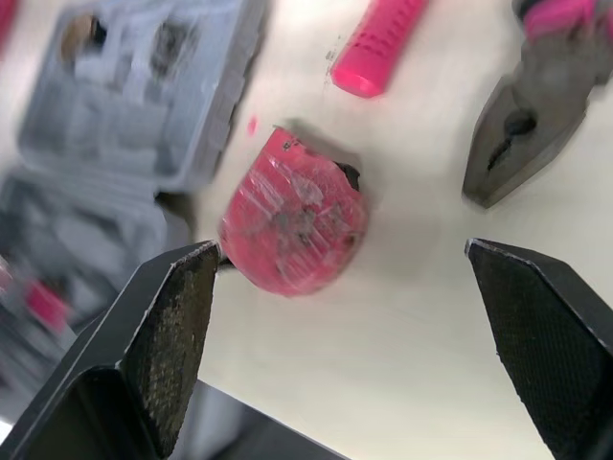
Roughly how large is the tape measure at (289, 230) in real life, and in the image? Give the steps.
Real size ≈ 5.8 cm
Edges: (257, 286), (332, 160)
Apparent size = √((332 - 257)² + (286 - 160)²) = 147 px
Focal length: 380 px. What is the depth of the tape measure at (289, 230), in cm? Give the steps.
Distance = focal length · real size / apparent size = 380 · 5.8 / 147 = 15.0 cm
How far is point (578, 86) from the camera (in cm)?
11.1
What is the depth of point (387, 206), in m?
0.145
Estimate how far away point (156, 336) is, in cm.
6.3
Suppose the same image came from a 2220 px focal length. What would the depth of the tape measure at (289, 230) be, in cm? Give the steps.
Distance = focal length · real size / apparent size = 2220 · 5.8 / 147 = 87.6 cm
